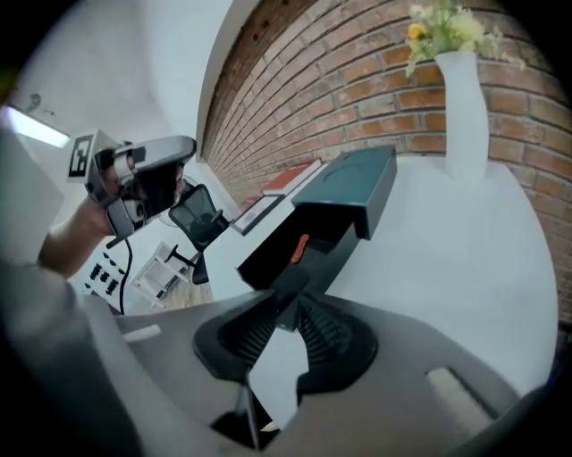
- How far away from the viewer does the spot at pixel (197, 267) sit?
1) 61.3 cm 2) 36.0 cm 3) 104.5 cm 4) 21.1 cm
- 3
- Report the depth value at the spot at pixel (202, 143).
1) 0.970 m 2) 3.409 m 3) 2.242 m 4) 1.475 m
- 4
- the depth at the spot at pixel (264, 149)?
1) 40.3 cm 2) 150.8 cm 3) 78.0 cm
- 3
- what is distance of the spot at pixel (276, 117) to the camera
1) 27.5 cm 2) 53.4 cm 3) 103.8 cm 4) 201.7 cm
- 2
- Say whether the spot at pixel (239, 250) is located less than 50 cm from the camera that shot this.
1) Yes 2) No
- 1
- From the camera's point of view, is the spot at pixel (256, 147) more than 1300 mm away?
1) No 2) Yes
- 1
